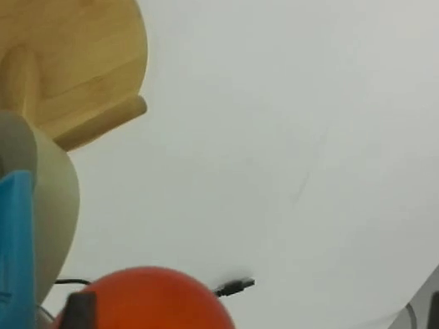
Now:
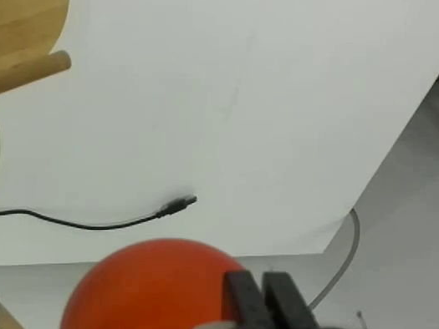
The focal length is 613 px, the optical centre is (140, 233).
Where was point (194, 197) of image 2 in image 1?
[252, 280]
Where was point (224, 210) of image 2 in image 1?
[280, 296]
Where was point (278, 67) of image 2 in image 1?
[349, 159]
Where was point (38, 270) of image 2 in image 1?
out of view
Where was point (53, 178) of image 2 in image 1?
[116, 251]
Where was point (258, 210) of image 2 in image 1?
[313, 297]
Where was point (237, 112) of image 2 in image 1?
[305, 199]
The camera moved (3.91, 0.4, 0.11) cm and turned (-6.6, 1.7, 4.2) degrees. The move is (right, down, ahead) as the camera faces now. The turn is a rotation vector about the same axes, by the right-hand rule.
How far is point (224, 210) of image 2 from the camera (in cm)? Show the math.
In image 1: (280, 296)
Lens distortion: small
Corrected for the turn = (280, 296) rotated by (6.6, -1.7, -4.2) degrees = (262, 215)
Shift in x = 262 - 224 = 38 px
Pixels from centre = 262 - 140 = 122 px
Depth = (focal length × move right - pixels from centre × move ahead) / shift = (613 × 3.91 - 122 × 0.11) / 38 = (2396.83 - 13.42) / 38 = 2383.41 / 38 = 62.7 cm
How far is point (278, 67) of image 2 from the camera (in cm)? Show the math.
In image 1: (349, 159)
Lens distortion: small
Corrected for the turn = (349, 159) rotated by (6.6, -1.7, -4.2) degrees = (325, 72)
Shift in x = 325 - 278 = 47 px
Pixels from centre = 325 - 140 = 185 px
Depth = (focal length × move right - pixels from centre × move ahead) / shift = (613 × 3.91 - 185 × 0.11) / 47 = (2396.83 - 20.35) / 47 = 2376.48 / 47 = 50.6 cm
